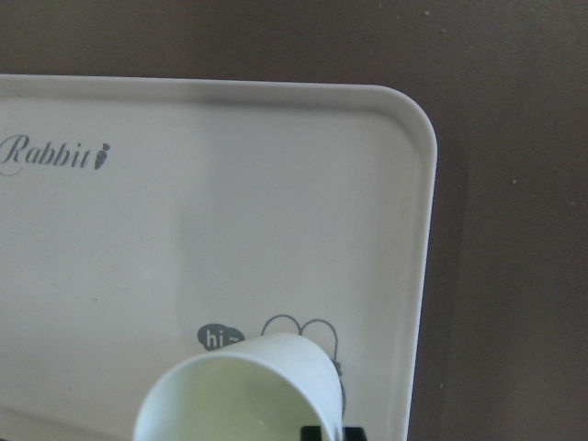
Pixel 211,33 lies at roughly 9.8 inches from the camera.
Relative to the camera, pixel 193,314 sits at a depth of 9.6 inches.
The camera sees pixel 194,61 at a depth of 9.9 inches.
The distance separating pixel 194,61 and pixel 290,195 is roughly 4.0 inches.
